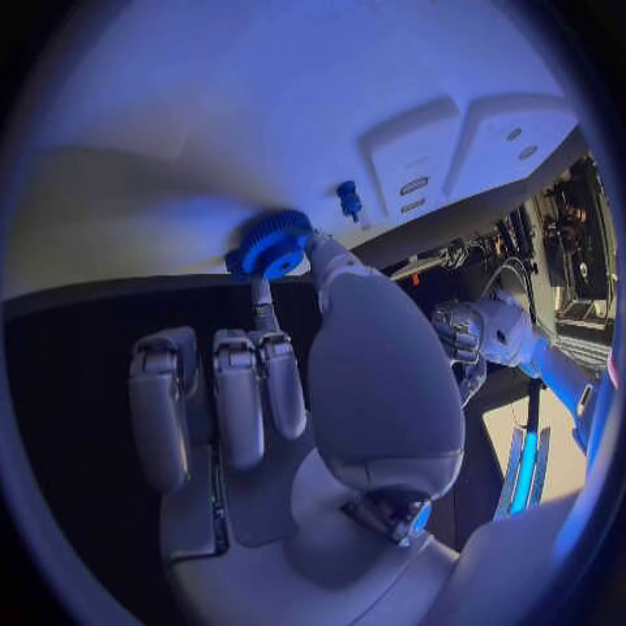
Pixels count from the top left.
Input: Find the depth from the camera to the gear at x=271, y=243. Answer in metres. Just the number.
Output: 0.117
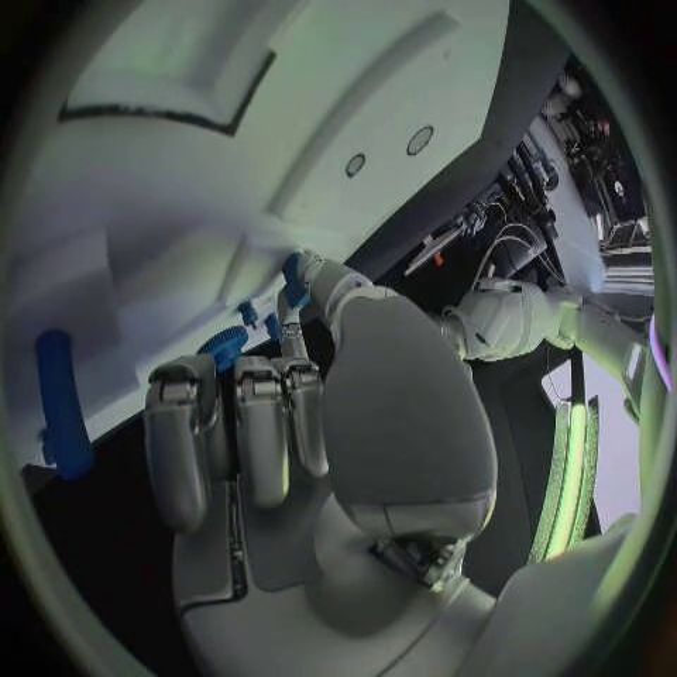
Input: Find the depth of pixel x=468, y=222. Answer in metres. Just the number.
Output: 1.005
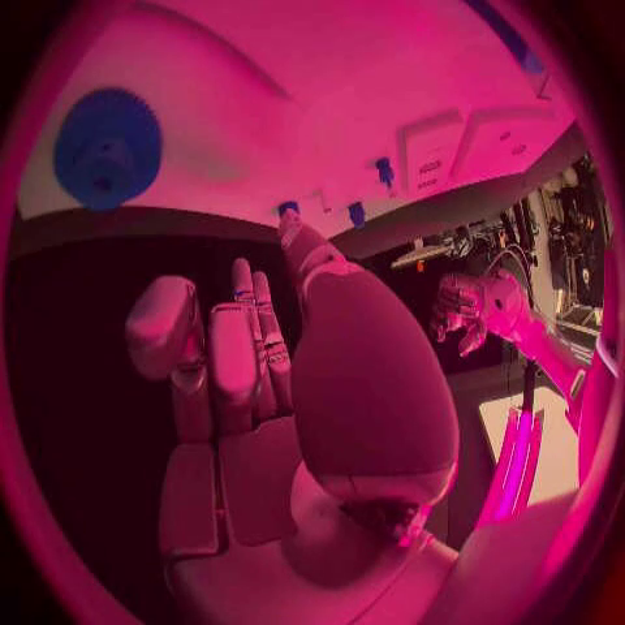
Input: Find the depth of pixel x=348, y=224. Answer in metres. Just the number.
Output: 0.276
